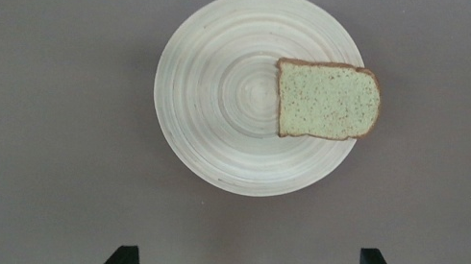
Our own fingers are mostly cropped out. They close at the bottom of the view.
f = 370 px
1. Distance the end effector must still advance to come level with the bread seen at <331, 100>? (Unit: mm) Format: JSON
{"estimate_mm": 358}
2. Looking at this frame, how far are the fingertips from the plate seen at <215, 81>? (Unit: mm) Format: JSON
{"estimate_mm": 395}
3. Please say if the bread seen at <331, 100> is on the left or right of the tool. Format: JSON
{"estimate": "right"}
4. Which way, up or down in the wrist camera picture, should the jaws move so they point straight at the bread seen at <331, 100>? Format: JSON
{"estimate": "up"}
